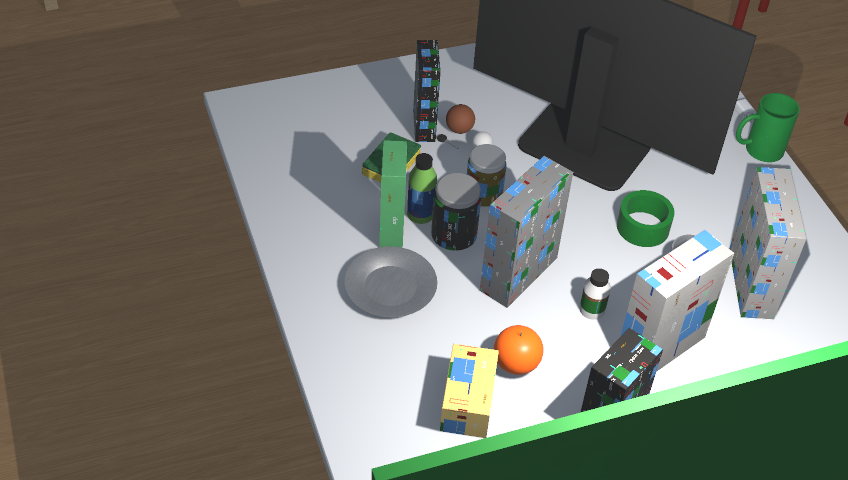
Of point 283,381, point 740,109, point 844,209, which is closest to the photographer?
point 740,109

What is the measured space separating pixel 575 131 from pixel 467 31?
1.485 metres

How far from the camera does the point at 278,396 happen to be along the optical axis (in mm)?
2848

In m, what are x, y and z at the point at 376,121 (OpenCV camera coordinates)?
(-0.092, -0.230, 2.430)

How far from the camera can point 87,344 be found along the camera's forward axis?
292.1 cm

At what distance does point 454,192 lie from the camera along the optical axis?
7.015ft

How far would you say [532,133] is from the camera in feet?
7.914

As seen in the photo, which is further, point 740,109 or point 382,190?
point 740,109

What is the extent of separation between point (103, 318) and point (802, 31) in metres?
2.269

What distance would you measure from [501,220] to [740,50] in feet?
1.619

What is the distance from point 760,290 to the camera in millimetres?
2085

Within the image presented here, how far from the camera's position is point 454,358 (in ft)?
6.474

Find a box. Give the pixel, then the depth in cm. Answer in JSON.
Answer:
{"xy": [525, 230], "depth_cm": 200.9}

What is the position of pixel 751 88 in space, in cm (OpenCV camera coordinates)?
(95.6, -44.2, 365.1)

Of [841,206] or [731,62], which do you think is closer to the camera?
[731,62]

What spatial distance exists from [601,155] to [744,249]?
365 mm

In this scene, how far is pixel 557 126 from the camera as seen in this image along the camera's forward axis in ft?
7.969

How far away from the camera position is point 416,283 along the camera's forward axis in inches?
84.74
